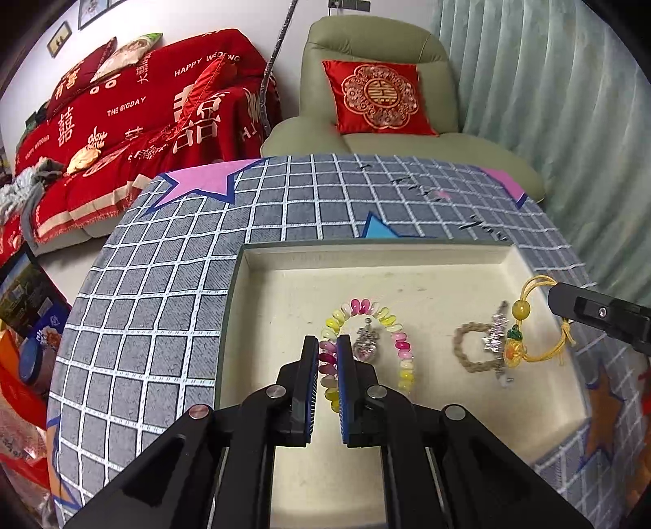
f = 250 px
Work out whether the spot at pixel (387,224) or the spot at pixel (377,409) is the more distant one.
spot at pixel (387,224)
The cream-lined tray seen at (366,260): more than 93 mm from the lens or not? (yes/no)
Yes.
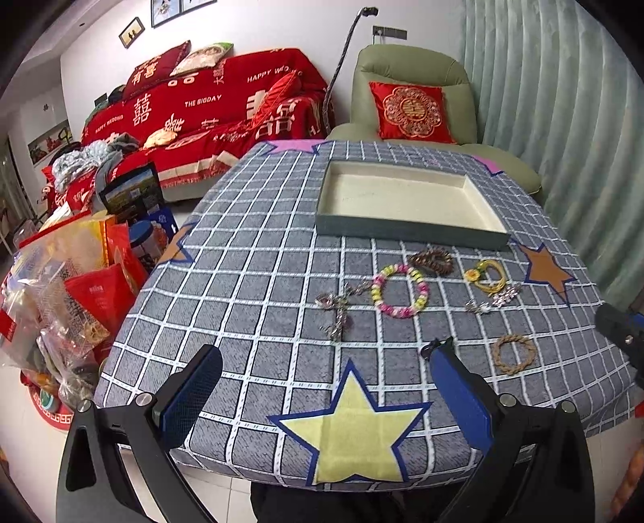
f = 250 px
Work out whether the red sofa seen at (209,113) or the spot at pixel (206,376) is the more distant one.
red sofa seen at (209,113)
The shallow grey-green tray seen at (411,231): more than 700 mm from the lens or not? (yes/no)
No.
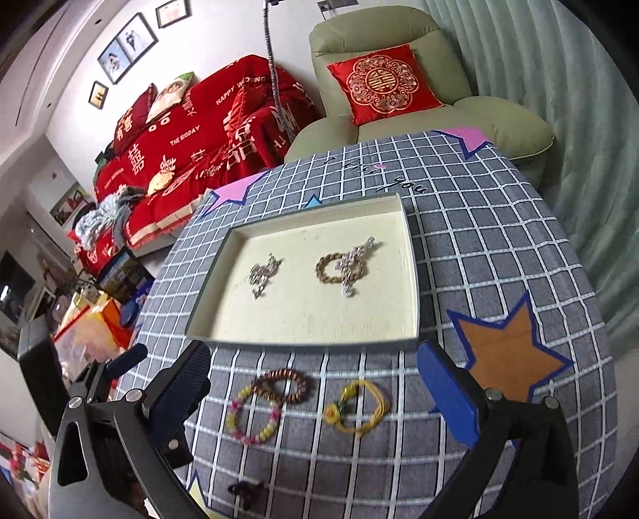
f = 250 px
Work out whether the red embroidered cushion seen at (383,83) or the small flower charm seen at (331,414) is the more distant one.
red embroidered cushion
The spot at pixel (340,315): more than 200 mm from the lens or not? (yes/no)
Yes.
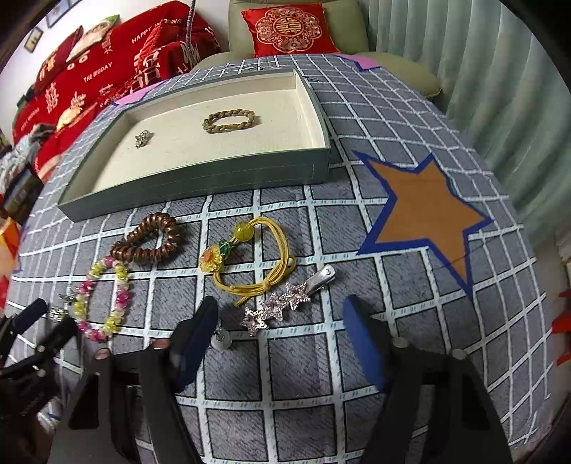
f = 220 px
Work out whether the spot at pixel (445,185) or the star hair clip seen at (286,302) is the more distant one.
spot at pixel (445,185)
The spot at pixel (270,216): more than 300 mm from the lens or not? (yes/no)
No.
